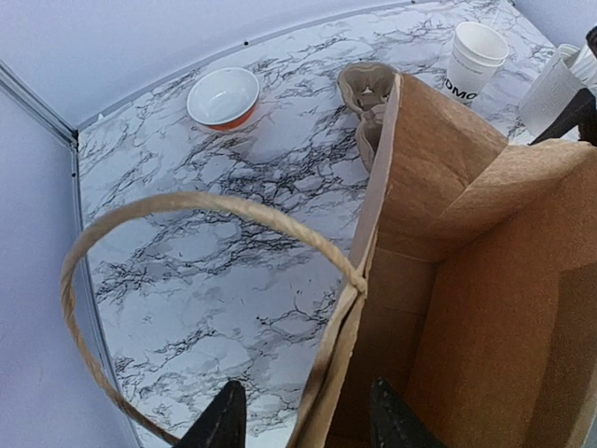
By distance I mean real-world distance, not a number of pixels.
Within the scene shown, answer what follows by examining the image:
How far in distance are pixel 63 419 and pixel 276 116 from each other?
1.834 ft

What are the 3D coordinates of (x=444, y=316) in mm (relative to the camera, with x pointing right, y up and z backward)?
(148, -91, -302)

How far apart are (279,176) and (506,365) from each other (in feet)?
1.231

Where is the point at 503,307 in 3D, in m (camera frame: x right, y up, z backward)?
(0.141, -0.055, -0.188)

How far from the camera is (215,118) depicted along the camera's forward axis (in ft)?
1.549

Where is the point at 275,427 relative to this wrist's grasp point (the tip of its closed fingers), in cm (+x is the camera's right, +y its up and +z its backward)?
(-3.8, -20.3, -26.3)

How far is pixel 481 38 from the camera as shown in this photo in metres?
0.368

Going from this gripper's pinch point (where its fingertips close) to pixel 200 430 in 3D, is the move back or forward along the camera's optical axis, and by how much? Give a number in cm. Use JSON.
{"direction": "back", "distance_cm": 3.0}

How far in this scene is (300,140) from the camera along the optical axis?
1.542 feet

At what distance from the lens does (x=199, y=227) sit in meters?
0.443

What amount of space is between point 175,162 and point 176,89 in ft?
0.560

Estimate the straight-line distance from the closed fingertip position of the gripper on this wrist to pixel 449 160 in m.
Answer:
0.134

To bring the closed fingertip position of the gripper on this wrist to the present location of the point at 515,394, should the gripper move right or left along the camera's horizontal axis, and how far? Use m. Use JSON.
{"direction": "right", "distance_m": 0.124}

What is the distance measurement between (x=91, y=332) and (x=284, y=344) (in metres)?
0.315

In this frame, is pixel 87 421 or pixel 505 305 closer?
pixel 505 305

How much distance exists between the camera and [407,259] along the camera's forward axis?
386mm

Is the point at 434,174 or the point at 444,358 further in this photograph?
the point at 444,358

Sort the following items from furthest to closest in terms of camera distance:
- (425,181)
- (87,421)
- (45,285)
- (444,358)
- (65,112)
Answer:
1. (65,112)
2. (45,285)
3. (87,421)
4. (444,358)
5. (425,181)

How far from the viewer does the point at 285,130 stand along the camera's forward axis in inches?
18.83

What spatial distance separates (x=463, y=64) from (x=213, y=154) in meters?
0.416

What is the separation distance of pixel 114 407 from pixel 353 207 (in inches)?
18.80

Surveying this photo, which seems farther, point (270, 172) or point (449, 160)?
point (270, 172)

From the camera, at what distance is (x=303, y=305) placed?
40.0 centimetres

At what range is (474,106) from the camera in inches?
18.50

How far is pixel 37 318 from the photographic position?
32.8 centimetres

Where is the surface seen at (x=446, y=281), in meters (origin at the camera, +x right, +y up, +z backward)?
(0.162, -0.058, -0.331)

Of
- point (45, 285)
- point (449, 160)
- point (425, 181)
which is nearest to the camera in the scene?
point (449, 160)
